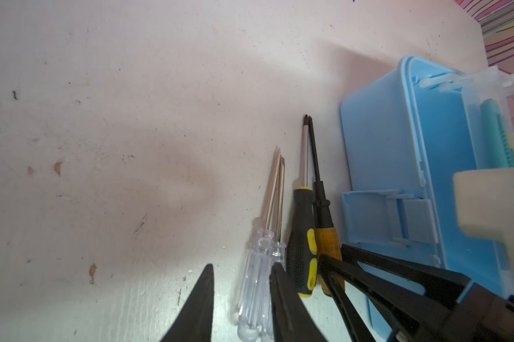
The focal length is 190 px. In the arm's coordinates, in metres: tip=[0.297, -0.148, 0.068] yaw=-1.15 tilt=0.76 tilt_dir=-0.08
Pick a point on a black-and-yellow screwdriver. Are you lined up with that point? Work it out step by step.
Black-and-yellow screwdriver: at (301, 261)
Spot straight below the gripper: (206, 252)
Offset right in the picture ~ 0.076 m
Offset up in the picture ~ -0.011 m
Picture right, in the arm's axes = (cos(yaw), sin(yaw)) = (cos(-1.15), sin(-1.15)) = (0.408, -0.913)
Picture up, in the arm's axes = (-sin(yaw), cos(yaw)) = (0.913, 0.408)
Move = offset right * picture right + offset up * picture up = 0.076 * (0.408, -0.913) + (-0.011) * (0.913, 0.408) = (0.021, -0.074) m
Target = tip + move = (0.297, -0.148) + (0.021, -0.074) = (0.318, -0.222) m
Distance to move = sqrt(0.021**2 + (-0.074)**2) = 0.077 m
Lined up (within 0.02 m)? 0.077 >= 0.02, so no
